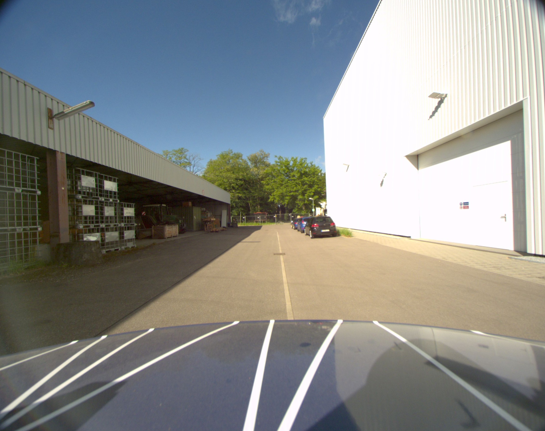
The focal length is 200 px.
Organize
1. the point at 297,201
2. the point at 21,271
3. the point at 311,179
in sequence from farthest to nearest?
the point at 297,201 → the point at 311,179 → the point at 21,271

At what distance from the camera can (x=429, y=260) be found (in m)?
6.52

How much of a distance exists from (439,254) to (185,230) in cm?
1954

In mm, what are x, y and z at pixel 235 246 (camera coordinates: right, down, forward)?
(-2168, 1779, 11681)

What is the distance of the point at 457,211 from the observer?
833 centimetres

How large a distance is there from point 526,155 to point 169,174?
1660cm

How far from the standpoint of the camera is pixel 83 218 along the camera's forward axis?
7.77m

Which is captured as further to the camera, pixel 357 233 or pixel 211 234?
pixel 211 234

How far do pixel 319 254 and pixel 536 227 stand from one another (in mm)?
6139

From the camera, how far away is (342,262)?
6990mm

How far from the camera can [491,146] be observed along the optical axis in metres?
6.99

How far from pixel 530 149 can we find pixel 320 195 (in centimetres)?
3968

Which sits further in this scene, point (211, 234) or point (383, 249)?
point (211, 234)

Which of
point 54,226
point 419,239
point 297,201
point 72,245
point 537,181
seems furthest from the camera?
point 297,201

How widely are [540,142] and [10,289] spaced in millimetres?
13805

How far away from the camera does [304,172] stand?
43.4m

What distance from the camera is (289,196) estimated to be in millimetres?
47800

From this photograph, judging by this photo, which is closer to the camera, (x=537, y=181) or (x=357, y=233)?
(x=537, y=181)

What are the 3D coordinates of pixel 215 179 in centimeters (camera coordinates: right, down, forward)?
(-1279, -813, 4573)

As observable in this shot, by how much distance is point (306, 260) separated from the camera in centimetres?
778

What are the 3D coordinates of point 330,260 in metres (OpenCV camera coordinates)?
(2.18, 1.67, 7.44)

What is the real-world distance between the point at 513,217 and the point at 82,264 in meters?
14.0

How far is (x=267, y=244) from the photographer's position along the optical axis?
1283cm
